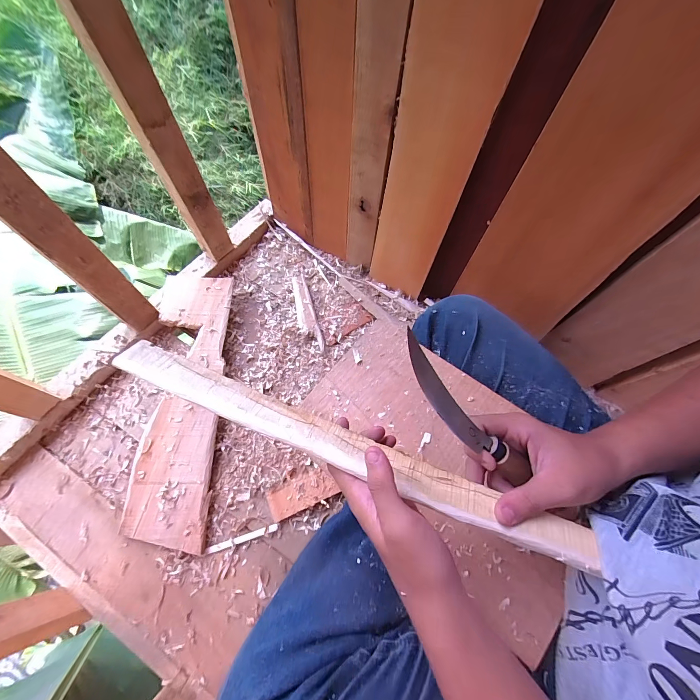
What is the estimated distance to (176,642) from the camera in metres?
0.433

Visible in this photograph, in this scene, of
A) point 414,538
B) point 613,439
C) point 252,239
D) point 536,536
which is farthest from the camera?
point 252,239

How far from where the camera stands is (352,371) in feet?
1.360

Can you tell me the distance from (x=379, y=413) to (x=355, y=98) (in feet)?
1.338

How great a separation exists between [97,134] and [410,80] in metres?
2.386

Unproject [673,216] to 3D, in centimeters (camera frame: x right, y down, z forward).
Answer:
(33.9, -14.1, 33.5)

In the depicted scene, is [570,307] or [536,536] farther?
[570,307]

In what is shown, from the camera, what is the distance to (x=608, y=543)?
0.744ft

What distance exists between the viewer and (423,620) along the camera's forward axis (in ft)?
0.661

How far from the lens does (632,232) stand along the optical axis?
0.365 m

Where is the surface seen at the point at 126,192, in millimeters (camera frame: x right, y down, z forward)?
(-1518, -1067, 2167)

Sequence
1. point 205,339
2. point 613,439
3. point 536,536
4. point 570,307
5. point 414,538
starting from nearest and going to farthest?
point 414,538, point 536,536, point 613,439, point 570,307, point 205,339

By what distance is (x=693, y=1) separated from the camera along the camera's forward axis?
0.245m

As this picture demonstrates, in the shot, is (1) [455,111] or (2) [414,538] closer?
(2) [414,538]

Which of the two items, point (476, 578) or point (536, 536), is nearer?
point (536, 536)

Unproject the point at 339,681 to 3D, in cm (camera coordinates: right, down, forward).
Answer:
(-0.8, 25.8, 24.8)

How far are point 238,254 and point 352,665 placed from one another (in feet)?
2.240

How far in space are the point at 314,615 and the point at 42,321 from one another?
1277mm

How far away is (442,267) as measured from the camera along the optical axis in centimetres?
58.4

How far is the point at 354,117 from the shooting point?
443 millimetres

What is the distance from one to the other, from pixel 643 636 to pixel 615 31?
1.453 feet

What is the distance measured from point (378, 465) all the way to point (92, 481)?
534 millimetres

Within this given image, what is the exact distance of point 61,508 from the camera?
48.9 cm
